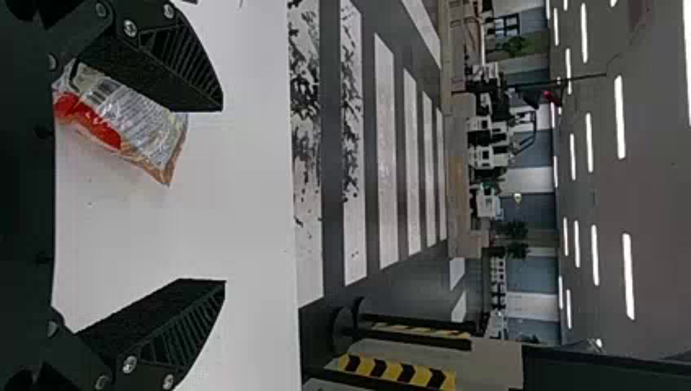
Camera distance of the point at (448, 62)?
6.4 m.
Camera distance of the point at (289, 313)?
0.7 m.
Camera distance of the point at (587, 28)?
7.1 m.
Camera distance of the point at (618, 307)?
5.7 m.
